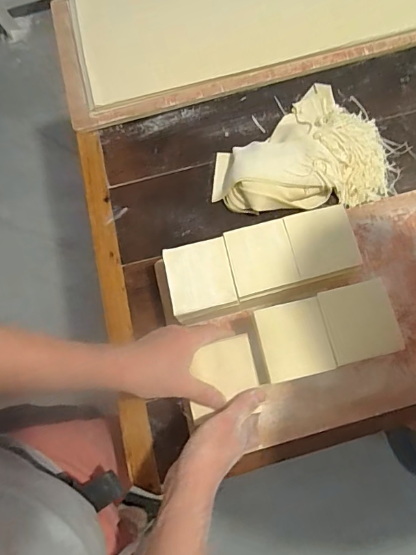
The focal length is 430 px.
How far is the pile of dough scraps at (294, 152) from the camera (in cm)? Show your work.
Edges: (214, 165), (390, 166)
True span: about 28.9 cm
Apparent span = sqrt((390 - 214)^2 + (166 - 165)^2) = 176 px
Distance from the camera = focal length * true span / apparent span = 430 * 28.9 / 176 = 70.6 cm
